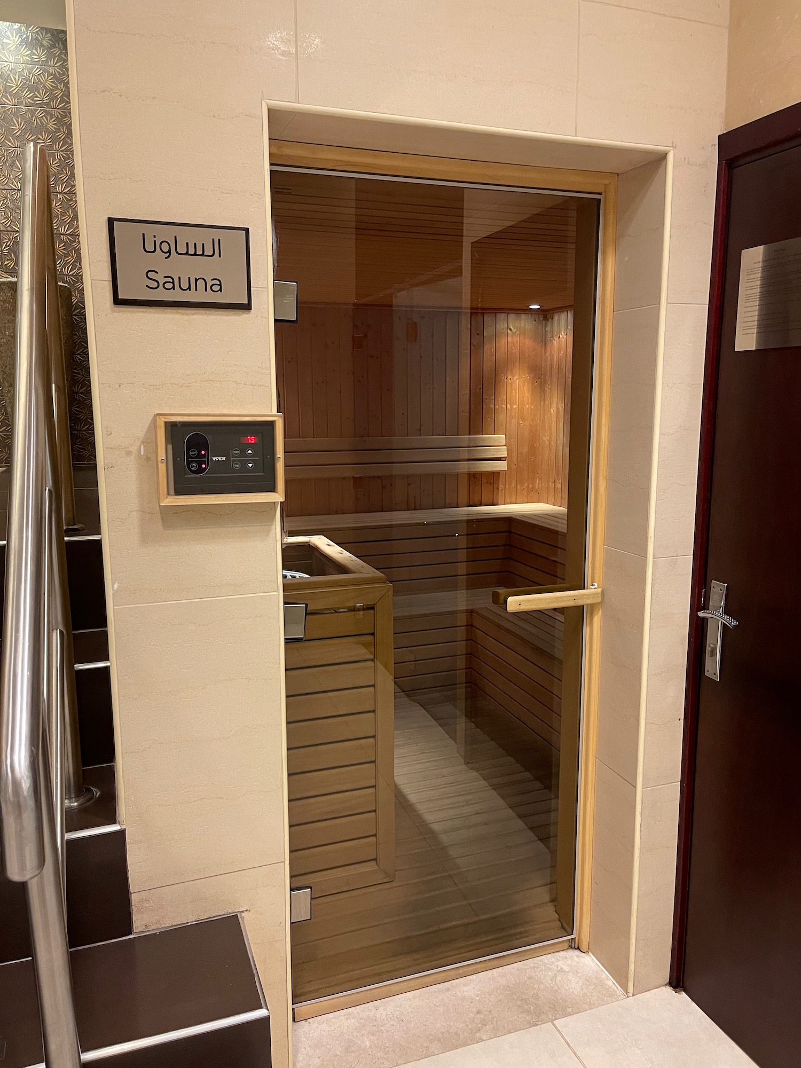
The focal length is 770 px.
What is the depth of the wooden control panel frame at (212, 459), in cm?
147.1
